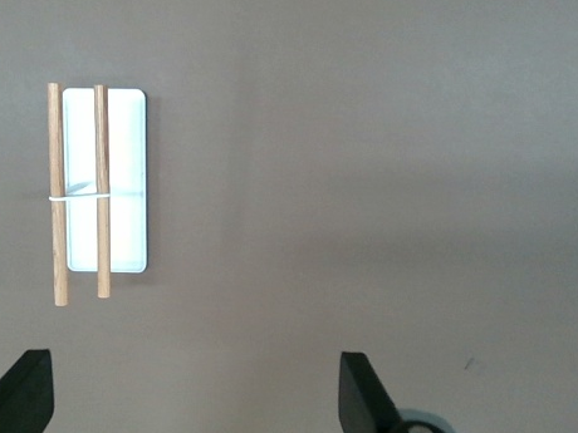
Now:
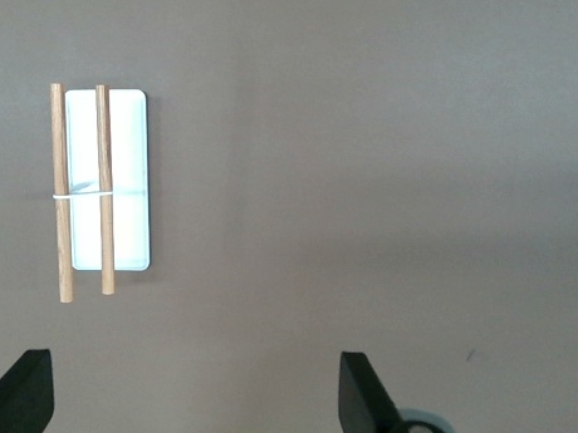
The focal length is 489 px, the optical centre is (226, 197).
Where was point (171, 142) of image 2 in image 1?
[170, 143]
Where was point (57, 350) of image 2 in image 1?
[54, 351]
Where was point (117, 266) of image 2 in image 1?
[113, 268]
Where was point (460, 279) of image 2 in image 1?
[461, 286]
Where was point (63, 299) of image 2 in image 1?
[58, 302]
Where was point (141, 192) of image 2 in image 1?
[139, 193]
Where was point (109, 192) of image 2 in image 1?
[107, 194]
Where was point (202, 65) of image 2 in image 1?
[203, 66]
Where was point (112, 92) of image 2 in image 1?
[111, 91]
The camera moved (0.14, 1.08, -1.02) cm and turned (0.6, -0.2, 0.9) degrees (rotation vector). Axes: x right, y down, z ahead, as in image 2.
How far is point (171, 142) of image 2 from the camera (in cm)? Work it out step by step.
In image 1: (170, 143)
Lens distortion: small
Without the rotation = (170, 143) rotated by (-0.6, 0.2, -0.9) degrees = (171, 149)
Parallax in y = 149 - 142 = 7 px, too small to triangulate
Depth by eye ≈ 64.5 cm
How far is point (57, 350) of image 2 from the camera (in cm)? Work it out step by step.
In image 1: (54, 351)
Lens distortion: small
Without the rotation = (54, 351) rotated by (-0.6, 0.2, -0.9) degrees = (58, 359)
Parallax in y = 359 - 350 = 9 px, too small to triangulate
Depth by eye ≈ 68.4 cm
